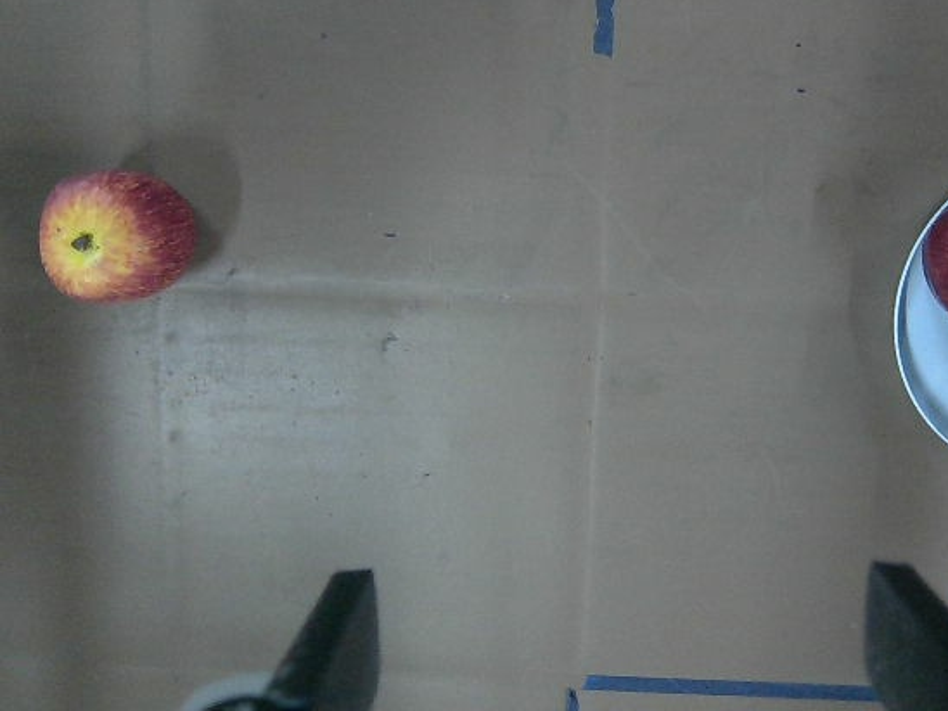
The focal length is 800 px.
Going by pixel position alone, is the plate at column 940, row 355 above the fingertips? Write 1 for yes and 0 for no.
1
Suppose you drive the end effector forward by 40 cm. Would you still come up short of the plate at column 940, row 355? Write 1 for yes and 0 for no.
0
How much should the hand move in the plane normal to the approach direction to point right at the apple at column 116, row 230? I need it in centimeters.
left: 22.9, up: 6.8
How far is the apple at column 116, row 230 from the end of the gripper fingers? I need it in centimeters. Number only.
33.9
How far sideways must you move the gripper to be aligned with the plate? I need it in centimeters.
right: 20.4
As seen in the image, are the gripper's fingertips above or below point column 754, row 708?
above
